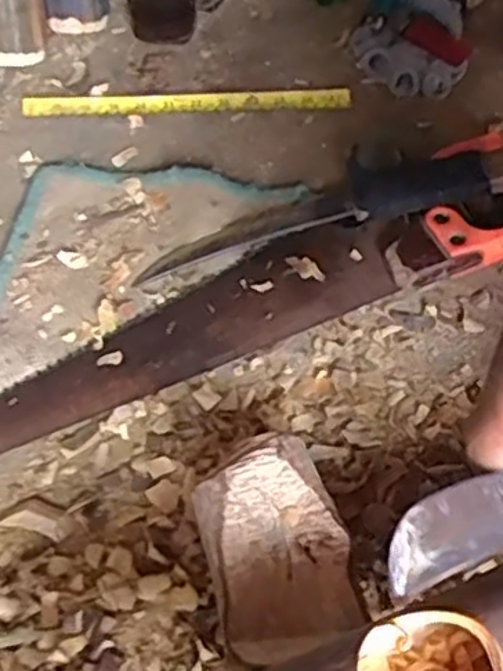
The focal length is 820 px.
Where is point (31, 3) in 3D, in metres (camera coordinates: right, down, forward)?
(-0.194, -0.293, 0.722)

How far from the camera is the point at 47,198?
670 millimetres

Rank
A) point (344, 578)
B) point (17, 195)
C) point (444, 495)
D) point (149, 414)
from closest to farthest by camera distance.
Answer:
point (444, 495) → point (344, 578) → point (149, 414) → point (17, 195)

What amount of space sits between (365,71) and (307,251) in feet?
0.758

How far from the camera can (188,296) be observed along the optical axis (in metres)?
0.618

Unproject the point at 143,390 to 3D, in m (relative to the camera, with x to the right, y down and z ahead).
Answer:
(-0.073, 0.037, 0.568)

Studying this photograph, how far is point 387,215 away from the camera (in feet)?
2.013

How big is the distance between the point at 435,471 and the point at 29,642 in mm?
257

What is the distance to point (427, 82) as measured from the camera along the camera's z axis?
0.723 meters

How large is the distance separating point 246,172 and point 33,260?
0.616 feet

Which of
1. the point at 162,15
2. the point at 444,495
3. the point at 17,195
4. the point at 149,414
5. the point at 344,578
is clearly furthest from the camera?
the point at 162,15

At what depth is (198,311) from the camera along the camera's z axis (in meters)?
0.604

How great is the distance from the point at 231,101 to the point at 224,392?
301mm

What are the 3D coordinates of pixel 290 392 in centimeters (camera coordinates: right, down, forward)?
(2.7, 3.8, 55.8)

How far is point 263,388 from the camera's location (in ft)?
1.861

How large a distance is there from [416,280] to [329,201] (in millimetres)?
99

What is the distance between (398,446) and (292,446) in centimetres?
9.0

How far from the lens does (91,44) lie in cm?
78.3

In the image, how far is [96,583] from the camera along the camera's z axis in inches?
19.40

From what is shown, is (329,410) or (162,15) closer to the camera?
(329,410)

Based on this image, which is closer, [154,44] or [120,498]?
[120,498]

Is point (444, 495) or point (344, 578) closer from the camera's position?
point (444, 495)

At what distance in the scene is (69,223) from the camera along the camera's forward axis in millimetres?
661
